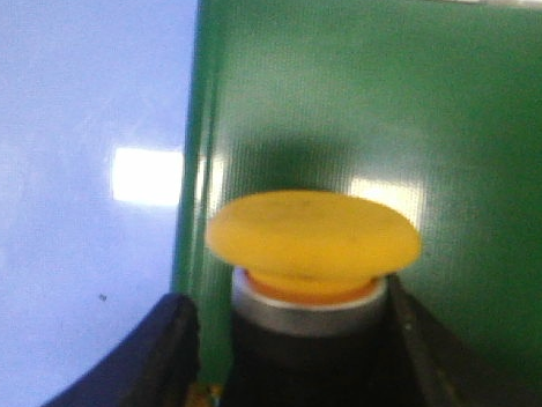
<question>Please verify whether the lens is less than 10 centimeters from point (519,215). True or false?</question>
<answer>false</answer>
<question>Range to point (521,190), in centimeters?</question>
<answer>15.9 centimeters</answer>
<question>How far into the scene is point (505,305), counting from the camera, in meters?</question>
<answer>0.160 meters</answer>
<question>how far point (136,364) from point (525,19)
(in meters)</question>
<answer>0.137 meters</answer>
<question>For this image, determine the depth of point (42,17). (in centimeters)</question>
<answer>23.3 centimeters</answer>
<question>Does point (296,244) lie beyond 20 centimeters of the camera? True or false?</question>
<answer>false</answer>
